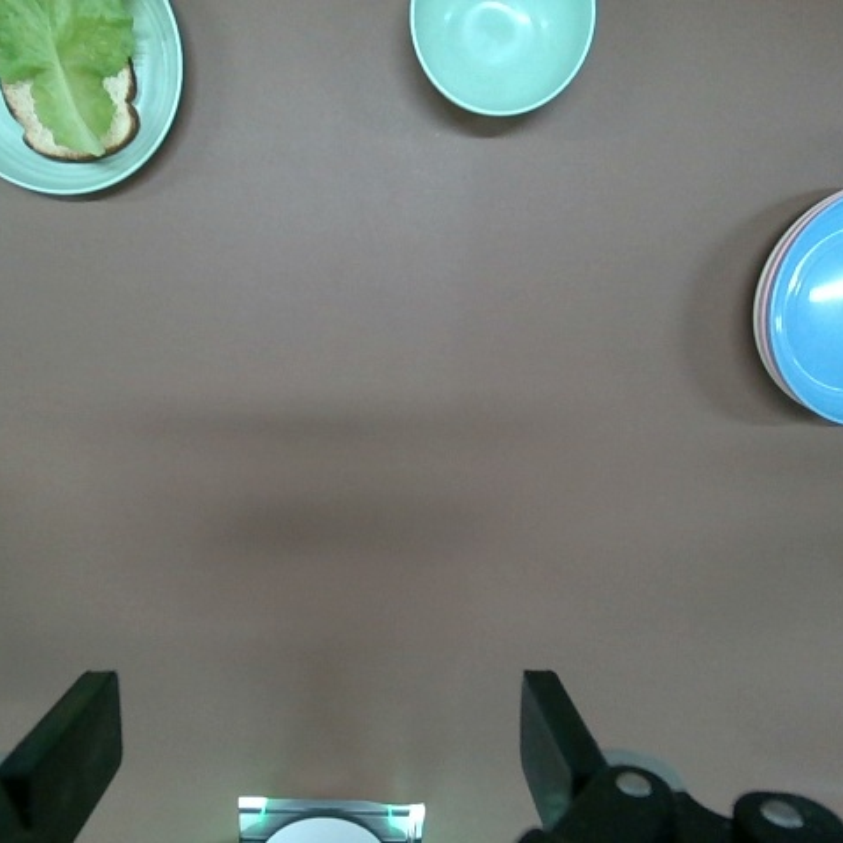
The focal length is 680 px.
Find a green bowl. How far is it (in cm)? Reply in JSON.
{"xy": [497, 57], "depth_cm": 53.4}
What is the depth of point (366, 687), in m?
0.670
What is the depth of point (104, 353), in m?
0.592
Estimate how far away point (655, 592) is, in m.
0.651
